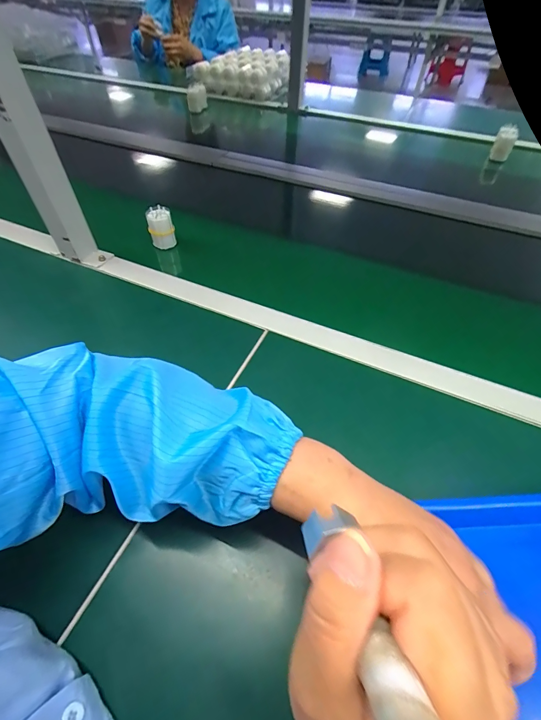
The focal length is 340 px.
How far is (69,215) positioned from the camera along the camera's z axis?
3.494 ft

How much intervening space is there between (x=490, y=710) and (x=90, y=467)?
0.232 meters

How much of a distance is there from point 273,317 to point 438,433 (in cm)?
26.2

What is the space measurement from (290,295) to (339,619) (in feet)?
2.818

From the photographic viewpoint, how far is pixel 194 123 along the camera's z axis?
1.117 meters

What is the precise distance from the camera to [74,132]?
1.056 m

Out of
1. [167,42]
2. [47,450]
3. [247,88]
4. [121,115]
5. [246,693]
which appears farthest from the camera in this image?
[121,115]

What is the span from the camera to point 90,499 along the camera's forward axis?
278mm

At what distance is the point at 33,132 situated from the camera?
65.9 cm

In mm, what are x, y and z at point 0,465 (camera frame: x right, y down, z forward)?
(-162, 63, 206)

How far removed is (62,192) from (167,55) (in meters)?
1.037

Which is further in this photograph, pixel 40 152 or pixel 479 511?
pixel 40 152

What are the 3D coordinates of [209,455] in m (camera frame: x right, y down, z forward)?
(-0.043, 0.067, 0.241)

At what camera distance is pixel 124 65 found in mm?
2001

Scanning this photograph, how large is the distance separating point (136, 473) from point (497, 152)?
1102 mm

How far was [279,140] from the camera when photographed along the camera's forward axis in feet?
3.896

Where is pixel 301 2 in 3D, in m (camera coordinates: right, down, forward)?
(0.084, -0.971, 0.931)

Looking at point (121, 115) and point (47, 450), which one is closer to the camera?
point (47, 450)

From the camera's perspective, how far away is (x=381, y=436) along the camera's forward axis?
0.437m

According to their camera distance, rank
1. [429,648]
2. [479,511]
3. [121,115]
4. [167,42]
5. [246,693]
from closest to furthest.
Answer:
[429,648] → [246,693] → [479,511] → [167,42] → [121,115]

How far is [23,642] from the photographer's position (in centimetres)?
21.1

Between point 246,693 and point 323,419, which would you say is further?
point 323,419

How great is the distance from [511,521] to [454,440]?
0.395 feet
